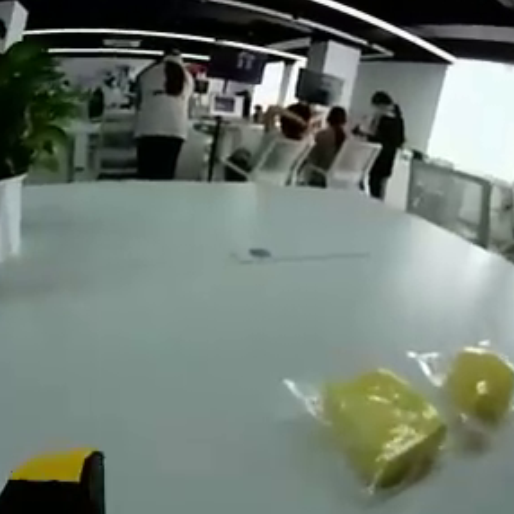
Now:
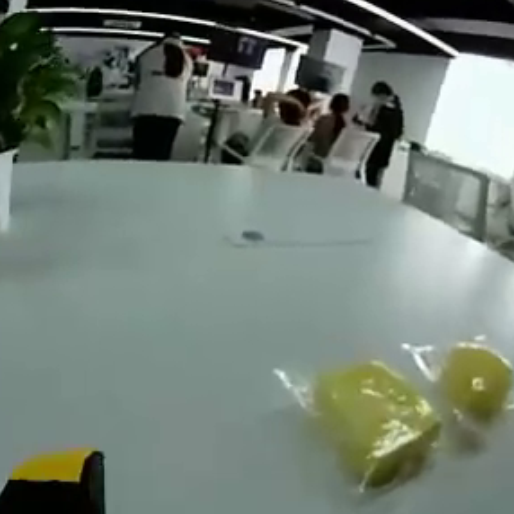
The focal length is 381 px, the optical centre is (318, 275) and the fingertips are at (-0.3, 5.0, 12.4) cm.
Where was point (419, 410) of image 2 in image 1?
[425, 415]
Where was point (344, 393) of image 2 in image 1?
[352, 400]
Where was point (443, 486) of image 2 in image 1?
[450, 487]
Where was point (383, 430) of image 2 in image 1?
[391, 434]
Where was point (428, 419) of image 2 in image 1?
[434, 422]
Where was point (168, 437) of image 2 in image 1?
[180, 448]
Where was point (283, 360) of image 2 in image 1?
[290, 371]
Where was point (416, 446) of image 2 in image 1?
[423, 449]
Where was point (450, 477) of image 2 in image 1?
[457, 477]
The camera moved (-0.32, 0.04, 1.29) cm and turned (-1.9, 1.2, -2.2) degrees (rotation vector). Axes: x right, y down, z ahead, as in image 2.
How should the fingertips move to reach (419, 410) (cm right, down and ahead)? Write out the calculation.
Same point in image 1: (425, 415)
Lens distortion: too large to triangulate
Depth by eye ≈ 28.3 cm
Right of the camera ≈ 8.1 cm
Down from the camera ≈ 10.7 cm
Offset = (right, down, depth) − fingertips = (8.1, 10.7, 28.3) − (-0.3, 5.0, 12.4) = (8.4, 5.7, 15.9) cm
Would the fingertips close on that exact spot? no
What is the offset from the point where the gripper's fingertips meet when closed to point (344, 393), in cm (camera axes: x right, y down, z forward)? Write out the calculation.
Same point in image 1: (352, 400)
Lens distortion: small
Corrected for the turn = (352, 400) rotated by (1.9, -1.2, 2.2) degrees = (339, 387)
Disparity in y = 387 − 393 = -6 px, too small to triangulate
Depth by eye ≈ 28.2 cm
Right of the camera ≈ 2.0 cm
Down from the camera ≈ 9.0 cm
Offset = (right, down, depth) − fingertips = (2.0, 9.0, 28.2) − (-0.3, 5.0, 12.4) = (2.3, 4.0, 15.8) cm
Would the fingertips close on that exact spot? no
